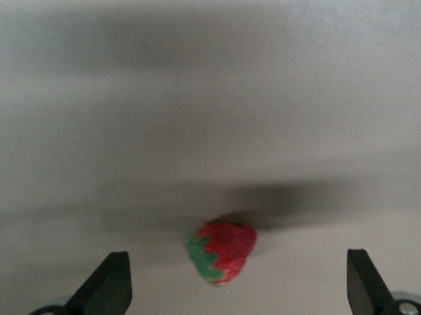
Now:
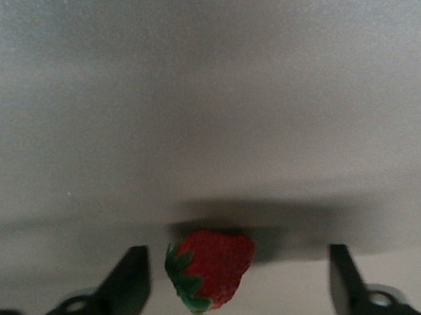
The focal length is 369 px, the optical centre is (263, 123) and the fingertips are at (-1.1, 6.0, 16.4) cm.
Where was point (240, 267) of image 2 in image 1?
[247, 248]
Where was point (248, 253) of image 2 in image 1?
[252, 238]
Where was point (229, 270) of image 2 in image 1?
[237, 251]
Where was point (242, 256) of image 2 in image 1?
[247, 241]
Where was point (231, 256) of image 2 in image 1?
[237, 241]
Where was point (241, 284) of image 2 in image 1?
[249, 259]
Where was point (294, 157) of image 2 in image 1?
[290, 145]
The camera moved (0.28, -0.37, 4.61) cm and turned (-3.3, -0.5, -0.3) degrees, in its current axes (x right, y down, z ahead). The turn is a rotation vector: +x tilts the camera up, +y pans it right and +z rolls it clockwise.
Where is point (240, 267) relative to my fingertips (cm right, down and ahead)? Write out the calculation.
In image 1: (247, 248)
Lens distortion: small
With the camera's turn undone = (247, 248) rotated by (3.3, 0.5, 0.3) degrees = (250, 225)
Disparity in y = 225 − 267 = -42 px
Pixels from centre = 225 − 123 = 102 px
Depth = (focal length × move down − pixels from centre × move ahead) ÷ disparity = (369 × (-0.37) − 102 × 4.61) ÷ (-42) = (-136.53 − 470.22) ÷ (-42) = -606.75 ÷ (-42) = 14.4 cm
Right of the camera = (x − centre x) × depth ÷ focal length = (240 − 263) × 14.4 ÷ 369 = -0.9 cm
Down from the camera = (y − centre y) × depth ÷ focal length = (267 − 123) × 14.4 ÷ 369 = 5.6 cm
From the fingertips = (right, down, depth) − fingertips = (-0.9, 5.6, 14.4) − (-1.1, 6.0, 16.4) = (0.2, -0.4, -2.0) cm
Between the fingers? yes
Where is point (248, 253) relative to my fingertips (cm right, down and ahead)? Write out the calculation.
In image 1: (252, 238)
Lens distortion: small
With the camera's turn undone = (252, 238) rotated by (3.3, 0.5, 0.3) degrees = (255, 215)
Disparity in y = 215 − 253 = -38 px
Pixels from centre = 215 − 123 = 92 px
Depth = (focal length × move down − pixels from centre × move ahead) ÷ disparity = (369 × (-0.37) − 92 × 4.61) ÷ (-38) = (-136.53 − 424.12) ÷ (-38) = -560.65 ÷ (-38) = 14.8 cm
Right of the camera = (x − centre x) × depth ÷ focal length = (248 − 263) × 14.8 ÷ 369 = -0.6 cm
Down from the camera = (y − centre y) × depth ÷ focal length = (253 − 123) × 14.8 ÷ 369 = 5.2 cm
From the fingertips = (right, down, depth) − fingertips = (-0.6, 5.2, 14.8) − (-1.1, 6.0, 16.4) = (0.5, -0.8, -1.6) cm
Between the fingers? yes
